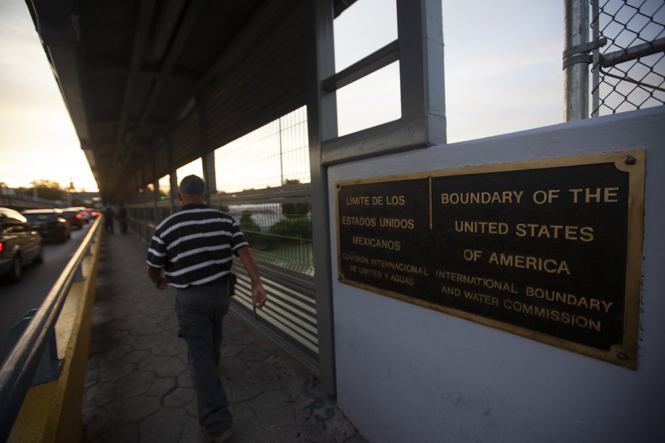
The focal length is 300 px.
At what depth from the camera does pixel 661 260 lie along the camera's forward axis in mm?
1130

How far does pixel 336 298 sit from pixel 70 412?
212 centimetres

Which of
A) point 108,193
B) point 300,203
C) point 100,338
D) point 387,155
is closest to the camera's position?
point 387,155

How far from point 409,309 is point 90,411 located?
3145 millimetres

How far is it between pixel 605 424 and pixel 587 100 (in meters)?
1.44

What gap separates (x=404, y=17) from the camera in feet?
6.29

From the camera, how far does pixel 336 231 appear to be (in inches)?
101

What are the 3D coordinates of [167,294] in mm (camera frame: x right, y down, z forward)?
(-3430, 1521, 6223)

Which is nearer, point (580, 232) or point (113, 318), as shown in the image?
point (580, 232)

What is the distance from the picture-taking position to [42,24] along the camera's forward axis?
282 centimetres

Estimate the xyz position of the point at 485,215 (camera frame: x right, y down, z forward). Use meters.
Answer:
(0.81, -0.03, 1.58)

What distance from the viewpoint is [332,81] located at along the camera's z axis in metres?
2.57

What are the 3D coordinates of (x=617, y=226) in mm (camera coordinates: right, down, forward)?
(1132, 22, 1189)

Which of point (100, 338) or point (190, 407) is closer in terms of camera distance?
point (190, 407)

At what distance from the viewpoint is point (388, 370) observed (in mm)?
2234

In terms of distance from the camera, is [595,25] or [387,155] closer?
[595,25]

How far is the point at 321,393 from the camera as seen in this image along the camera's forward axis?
119 inches

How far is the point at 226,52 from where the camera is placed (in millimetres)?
4176

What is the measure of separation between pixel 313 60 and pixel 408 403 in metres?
2.88

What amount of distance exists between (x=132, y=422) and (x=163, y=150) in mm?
7840

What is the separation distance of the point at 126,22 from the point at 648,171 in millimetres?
5207

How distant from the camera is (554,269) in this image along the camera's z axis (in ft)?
4.45

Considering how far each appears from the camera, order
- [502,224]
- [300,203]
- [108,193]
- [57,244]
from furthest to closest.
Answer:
[108,193], [57,244], [300,203], [502,224]
